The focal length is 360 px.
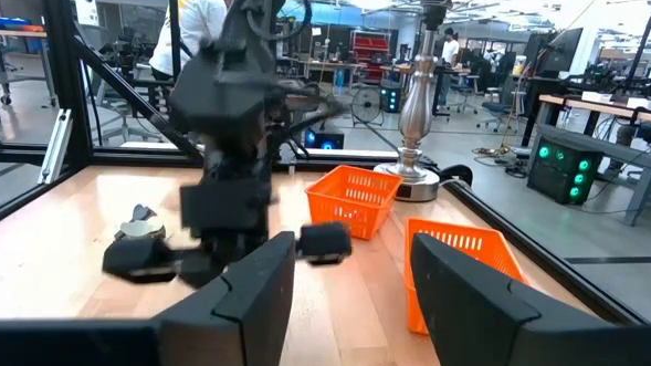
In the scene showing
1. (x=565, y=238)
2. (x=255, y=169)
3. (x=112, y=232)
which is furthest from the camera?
(x=565, y=238)

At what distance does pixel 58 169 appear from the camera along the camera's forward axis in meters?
0.625

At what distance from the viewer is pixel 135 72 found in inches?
81.56

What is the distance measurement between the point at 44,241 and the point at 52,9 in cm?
42.0

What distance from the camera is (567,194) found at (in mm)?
2898

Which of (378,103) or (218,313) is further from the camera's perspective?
(378,103)

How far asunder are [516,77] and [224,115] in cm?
407.3

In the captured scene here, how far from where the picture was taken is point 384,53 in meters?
4.021

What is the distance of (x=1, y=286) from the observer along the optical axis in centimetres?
35.0

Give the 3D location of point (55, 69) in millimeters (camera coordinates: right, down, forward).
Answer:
(-482, -203, 636)

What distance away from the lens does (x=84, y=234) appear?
45.5cm

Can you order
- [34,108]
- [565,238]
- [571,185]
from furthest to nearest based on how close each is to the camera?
[34,108] > [571,185] > [565,238]

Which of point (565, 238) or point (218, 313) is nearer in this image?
point (218, 313)

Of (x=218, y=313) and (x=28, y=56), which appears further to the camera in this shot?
(x=28, y=56)

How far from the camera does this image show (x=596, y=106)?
270.8cm

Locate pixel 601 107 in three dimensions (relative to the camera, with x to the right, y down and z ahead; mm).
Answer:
(2043, -555, 2661)

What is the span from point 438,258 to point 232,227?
0.635 feet

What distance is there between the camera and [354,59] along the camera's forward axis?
13.066 feet

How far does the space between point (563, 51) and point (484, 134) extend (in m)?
1.180

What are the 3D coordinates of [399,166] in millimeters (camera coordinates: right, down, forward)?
(138, -31, 674)

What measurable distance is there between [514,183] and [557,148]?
505 millimetres

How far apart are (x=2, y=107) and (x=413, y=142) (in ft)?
15.443

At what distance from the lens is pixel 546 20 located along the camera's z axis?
11.690ft
